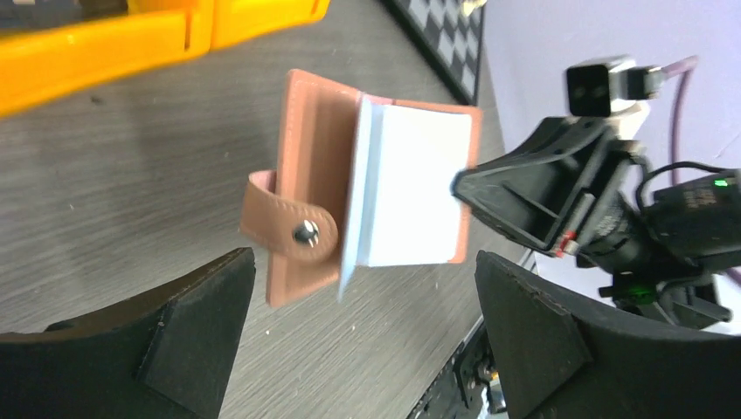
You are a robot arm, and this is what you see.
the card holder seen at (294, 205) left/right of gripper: left
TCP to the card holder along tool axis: 2.3 cm
